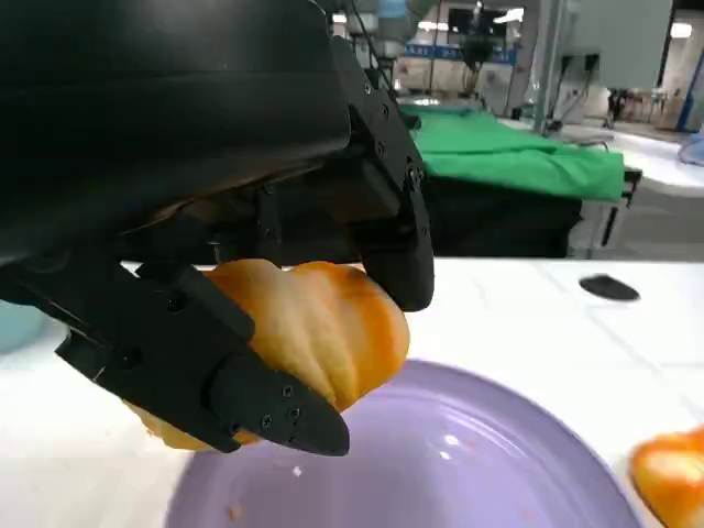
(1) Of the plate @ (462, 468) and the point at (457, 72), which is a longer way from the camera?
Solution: The point at (457, 72) is the more distant one.
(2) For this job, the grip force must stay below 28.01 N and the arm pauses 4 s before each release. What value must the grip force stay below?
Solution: 28.01 N
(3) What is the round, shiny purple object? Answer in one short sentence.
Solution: It is a plate.
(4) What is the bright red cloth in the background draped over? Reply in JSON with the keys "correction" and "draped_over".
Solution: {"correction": "the cloth is green, not red", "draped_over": "a table"}
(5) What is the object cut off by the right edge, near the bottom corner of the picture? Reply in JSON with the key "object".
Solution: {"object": "a piece of bread"}
